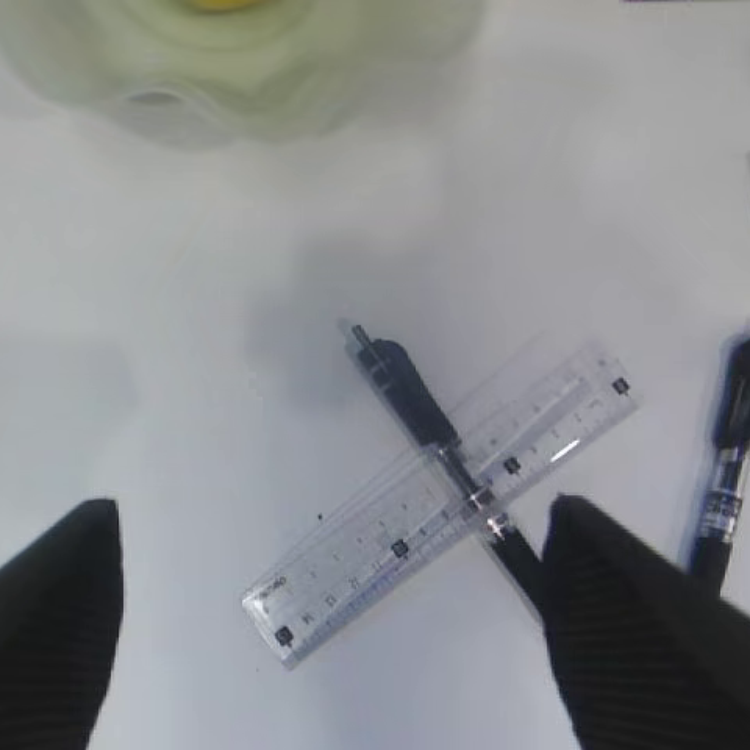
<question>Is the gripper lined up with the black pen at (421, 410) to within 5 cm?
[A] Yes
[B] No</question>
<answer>B</answer>
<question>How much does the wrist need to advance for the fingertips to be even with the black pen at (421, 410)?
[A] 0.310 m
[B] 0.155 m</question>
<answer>B</answer>
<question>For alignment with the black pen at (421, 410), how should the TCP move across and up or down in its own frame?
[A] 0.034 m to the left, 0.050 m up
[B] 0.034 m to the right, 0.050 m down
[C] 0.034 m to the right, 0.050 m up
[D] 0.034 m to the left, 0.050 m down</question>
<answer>B</answer>
